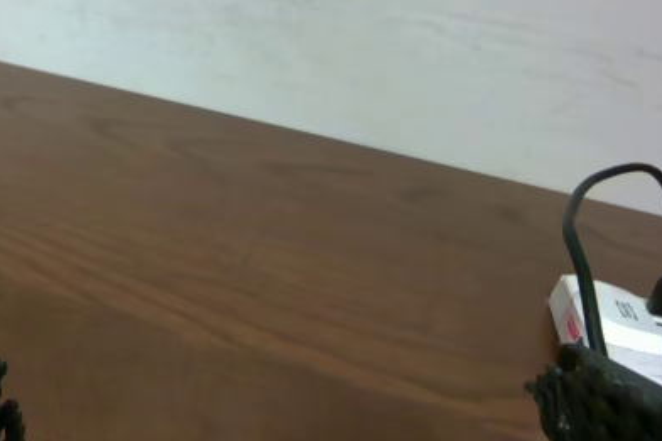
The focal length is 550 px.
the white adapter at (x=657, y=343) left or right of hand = right
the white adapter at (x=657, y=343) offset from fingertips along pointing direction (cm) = 17.6
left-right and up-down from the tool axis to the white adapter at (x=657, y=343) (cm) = 22.4 right and 12.8 down
